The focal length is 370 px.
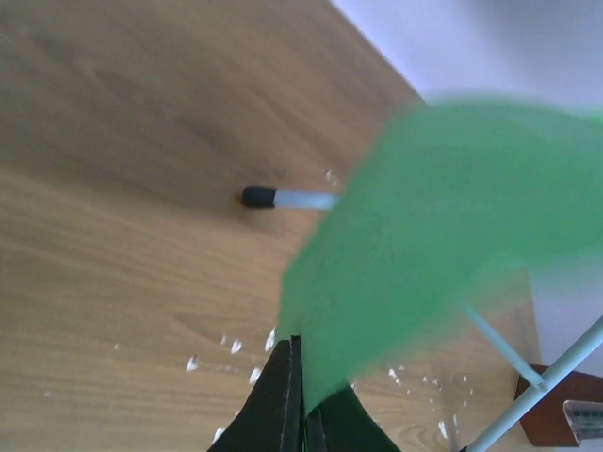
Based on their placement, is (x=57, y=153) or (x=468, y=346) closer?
(x=57, y=153)

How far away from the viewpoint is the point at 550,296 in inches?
31.28

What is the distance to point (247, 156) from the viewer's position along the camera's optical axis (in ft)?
1.04

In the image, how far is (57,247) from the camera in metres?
0.20

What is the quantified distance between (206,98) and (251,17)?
0.12 m

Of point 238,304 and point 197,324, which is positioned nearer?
point 197,324

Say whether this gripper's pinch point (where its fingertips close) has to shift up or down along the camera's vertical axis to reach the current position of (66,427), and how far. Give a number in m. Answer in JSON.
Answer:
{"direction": "down", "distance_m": 0.068}

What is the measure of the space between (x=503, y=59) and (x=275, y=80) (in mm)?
407

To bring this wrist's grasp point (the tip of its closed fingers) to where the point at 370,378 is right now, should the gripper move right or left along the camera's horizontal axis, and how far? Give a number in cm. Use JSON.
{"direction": "right", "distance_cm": 6.9}

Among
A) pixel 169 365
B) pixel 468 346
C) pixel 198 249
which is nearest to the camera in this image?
pixel 169 365

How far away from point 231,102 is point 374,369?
0.29 meters

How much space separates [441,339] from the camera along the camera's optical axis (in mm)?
474

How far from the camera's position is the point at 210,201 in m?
0.28

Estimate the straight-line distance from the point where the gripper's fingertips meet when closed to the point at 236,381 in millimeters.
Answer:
188

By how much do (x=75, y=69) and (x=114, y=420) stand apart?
216 millimetres

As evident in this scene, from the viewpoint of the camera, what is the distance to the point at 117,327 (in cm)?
21.7

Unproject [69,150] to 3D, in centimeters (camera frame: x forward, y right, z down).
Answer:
(22.1, -13.9, -4.8)

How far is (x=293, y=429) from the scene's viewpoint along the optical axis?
0.06m

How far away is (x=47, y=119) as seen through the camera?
217 millimetres

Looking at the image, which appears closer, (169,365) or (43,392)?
(43,392)

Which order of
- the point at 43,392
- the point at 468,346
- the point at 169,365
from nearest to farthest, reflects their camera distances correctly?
the point at 43,392 → the point at 169,365 → the point at 468,346

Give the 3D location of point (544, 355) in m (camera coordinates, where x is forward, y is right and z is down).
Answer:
(0.749, 0.500, 0.257)

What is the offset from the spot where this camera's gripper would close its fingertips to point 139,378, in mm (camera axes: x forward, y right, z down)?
(124, -96, 54)

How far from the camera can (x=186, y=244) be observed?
0.852 feet

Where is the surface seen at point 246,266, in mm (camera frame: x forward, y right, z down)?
(291, -42, 29)

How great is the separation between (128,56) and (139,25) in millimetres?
32

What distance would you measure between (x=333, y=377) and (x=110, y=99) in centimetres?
24.9
